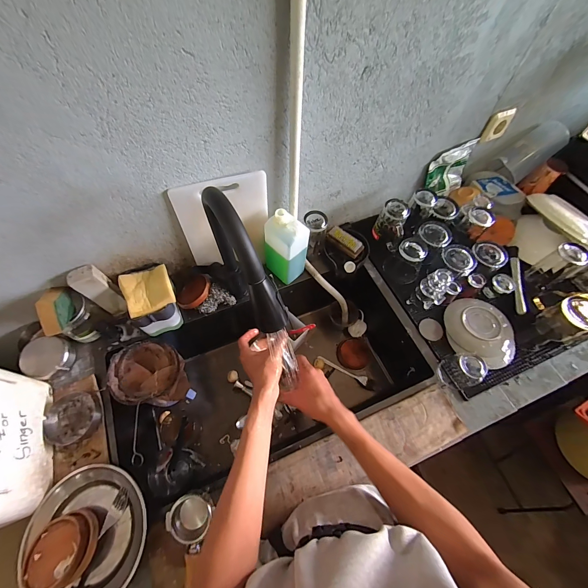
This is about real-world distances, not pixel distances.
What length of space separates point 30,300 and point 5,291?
0.050 meters

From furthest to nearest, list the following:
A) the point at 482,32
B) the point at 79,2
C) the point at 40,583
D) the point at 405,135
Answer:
the point at 405,135, the point at 482,32, the point at 40,583, the point at 79,2

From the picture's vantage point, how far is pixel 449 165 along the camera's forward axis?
0.856 meters

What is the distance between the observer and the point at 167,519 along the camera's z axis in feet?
1.574

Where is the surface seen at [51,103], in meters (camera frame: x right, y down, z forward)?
(-0.314, -0.247, 0.356)

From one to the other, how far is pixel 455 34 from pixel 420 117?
0.499 ft

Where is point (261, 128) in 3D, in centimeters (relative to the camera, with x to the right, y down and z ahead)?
(-5.9, -30.0, 51.2)

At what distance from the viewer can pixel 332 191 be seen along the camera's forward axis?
742 mm

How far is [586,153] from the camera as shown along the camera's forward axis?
0.879 m

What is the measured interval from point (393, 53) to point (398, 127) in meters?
0.169

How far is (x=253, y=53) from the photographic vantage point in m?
0.408

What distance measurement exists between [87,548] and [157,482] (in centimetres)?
24.5

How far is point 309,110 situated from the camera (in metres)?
0.520

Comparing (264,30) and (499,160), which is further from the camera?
(499,160)

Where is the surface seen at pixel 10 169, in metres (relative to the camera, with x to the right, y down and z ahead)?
(-0.408, -0.180, 0.396)

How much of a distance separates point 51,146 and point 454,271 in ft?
2.759

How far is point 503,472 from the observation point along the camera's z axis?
1.434m

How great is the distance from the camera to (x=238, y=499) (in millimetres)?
419

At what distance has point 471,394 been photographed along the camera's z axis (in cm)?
67.8

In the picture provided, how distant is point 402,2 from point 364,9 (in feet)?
0.220

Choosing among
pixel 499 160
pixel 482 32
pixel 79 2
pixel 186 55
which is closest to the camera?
pixel 79 2

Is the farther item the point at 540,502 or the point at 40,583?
the point at 540,502
